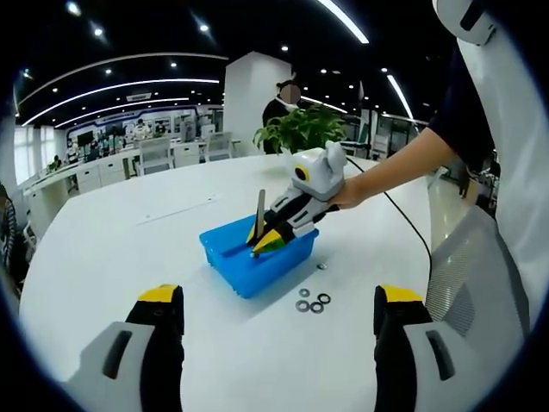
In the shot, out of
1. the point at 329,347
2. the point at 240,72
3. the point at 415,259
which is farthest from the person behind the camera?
the point at 240,72

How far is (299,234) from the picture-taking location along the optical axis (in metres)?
0.26

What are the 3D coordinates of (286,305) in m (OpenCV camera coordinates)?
(0.016, 0.133, 0.217)

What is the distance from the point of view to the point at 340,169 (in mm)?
241

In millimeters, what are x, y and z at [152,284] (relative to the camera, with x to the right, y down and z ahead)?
(-192, 121, 219)

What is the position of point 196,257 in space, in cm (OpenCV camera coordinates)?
(-14.0, 9.1, 29.4)

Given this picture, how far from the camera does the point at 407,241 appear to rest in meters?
0.35

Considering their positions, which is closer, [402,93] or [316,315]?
[316,315]

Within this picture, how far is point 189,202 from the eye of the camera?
19.99 inches

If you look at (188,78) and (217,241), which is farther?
(188,78)

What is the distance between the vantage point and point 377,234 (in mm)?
385

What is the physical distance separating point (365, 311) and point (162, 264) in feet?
1.09

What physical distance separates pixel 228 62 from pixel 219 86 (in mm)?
1553

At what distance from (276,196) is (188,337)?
0.47 m

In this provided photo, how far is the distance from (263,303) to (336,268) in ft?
0.46

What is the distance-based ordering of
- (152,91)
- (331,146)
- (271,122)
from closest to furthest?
(331,146)
(271,122)
(152,91)

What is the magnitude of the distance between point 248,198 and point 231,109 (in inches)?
135.23

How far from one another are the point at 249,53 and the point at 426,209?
146.53 inches

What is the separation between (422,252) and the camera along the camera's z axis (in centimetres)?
30.2

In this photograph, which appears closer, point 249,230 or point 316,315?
point 316,315

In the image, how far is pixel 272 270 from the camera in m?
0.24

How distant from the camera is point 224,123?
3530mm

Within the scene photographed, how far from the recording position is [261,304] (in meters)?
0.22
